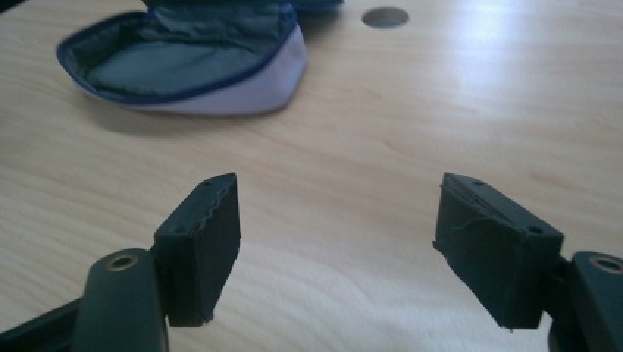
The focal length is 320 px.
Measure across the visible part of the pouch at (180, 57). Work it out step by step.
Actual size ≈ 21.6 cm
Edge pixels: (58, 57), (306, 57)
Apparent size = 306 - 58 = 248 px
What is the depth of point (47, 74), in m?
0.342
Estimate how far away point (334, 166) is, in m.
0.219
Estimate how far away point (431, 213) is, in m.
0.189
